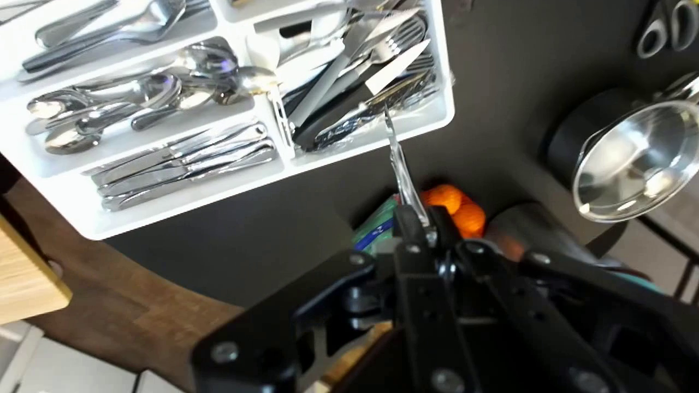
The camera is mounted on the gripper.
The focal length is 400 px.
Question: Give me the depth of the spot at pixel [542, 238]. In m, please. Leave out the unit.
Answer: 0.634

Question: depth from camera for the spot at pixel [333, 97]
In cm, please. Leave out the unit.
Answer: 48.5

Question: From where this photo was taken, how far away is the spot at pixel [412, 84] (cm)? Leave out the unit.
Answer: 48.3

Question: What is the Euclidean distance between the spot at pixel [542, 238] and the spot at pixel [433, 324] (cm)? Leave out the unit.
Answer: 61.8

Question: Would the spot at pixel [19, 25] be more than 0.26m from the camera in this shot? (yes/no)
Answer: yes

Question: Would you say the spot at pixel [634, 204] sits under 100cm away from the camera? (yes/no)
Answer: yes

